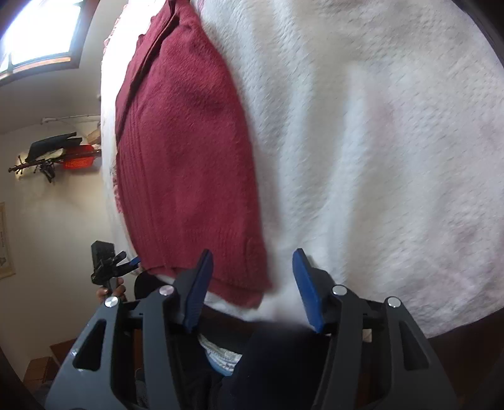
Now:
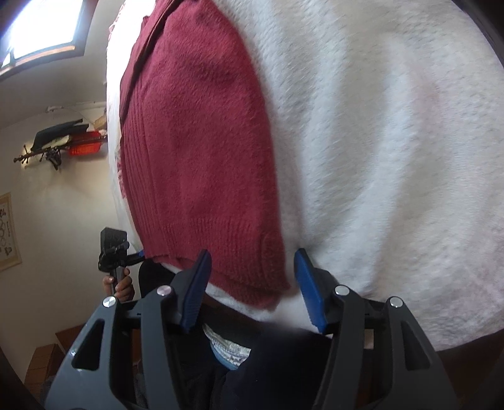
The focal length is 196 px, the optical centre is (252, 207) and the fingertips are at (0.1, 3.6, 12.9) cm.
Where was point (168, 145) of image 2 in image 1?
[164, 163]
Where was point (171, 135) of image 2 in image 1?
[167, 154]
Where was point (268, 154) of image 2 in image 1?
[250, 172]
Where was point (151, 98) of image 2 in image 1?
[147, 118]
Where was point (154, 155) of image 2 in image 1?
[150, 172]
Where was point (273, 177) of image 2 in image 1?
[255, 191]
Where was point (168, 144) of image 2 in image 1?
[164, 163]
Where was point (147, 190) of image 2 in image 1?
[144, 205]
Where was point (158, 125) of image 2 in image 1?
[154, 144]
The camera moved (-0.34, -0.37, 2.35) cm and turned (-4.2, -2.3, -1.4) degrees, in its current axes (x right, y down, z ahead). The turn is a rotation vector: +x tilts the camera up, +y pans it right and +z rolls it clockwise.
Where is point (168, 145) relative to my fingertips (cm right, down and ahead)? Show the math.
Same point in image 1: (164, 163)
Lens distortion: too large to triangulate
Estimated depth ≈ 19.4 cm
Right of the camera ≈ -9.3 cm
Down from the camera ≈ -6.8 cm
From the fingertips = (right, down, depth) - fingertips = (-9.3, -6.8, 19.4) - (0.1, 3.6, 12.9) = (-9.4, -10.4, 6.5) cm
If I closed now, would that point be between the fingertips? no
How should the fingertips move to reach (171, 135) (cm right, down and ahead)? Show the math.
Same point in image 1: (167, 154)
Lens distortion: too large to triangulate
Estimated depth ≈ 18.5 cm
Right of the camera ≈ -8.7 cm
Down from the camera ≈ -7.6 cm
From the fingertips = (right, down, depth) - fingertips = (-8.7, -7.6, 18.5) - (0.1, 3.6, 12.9) = (-8.8, -11.2, 5.6) cm
If I closed now, would that point be between the fingertips? no
